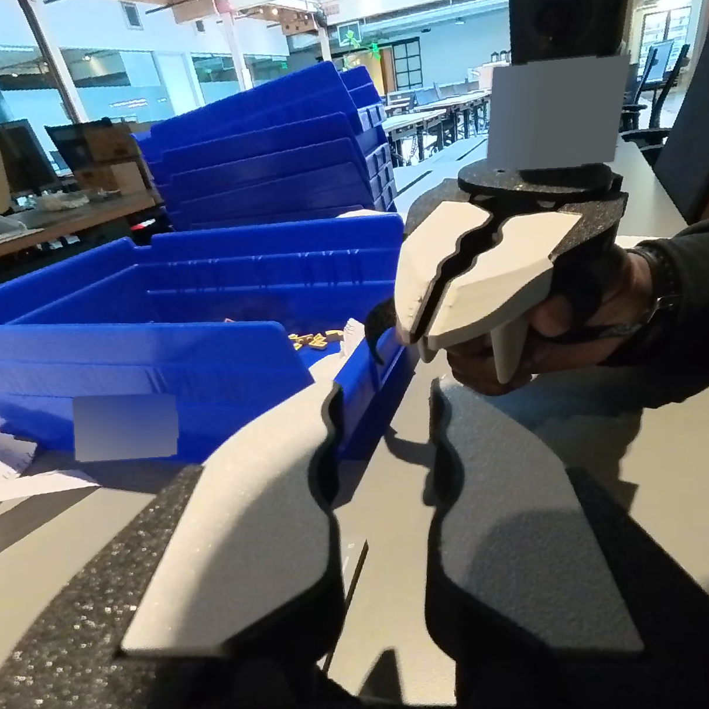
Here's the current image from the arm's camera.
**What's the camera depth reading for the spot at pixel (486, 183)? Tell me briefly.**
About 231 millimeters.

**Find the depth of the spot at pixel (425, 486). Tell me briefly.**
About 250 millimeters.

**How far is the spot at pixel (596, 452) from the spot at pixel (425, 486)? Answer in a sentence.**
It's about 99 millimeters.

